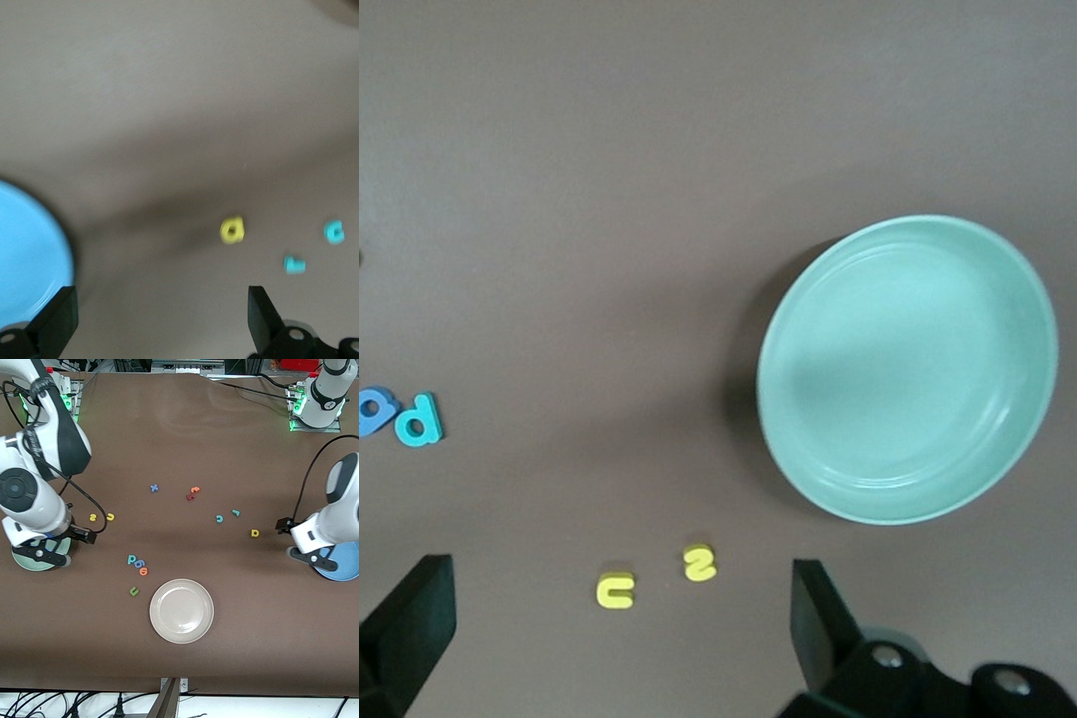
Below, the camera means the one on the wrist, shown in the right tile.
<question>Does the green plate located at (907, 368) lie closer than 40cm to the tips of the claw?</question>
<answer>Yes</answer>
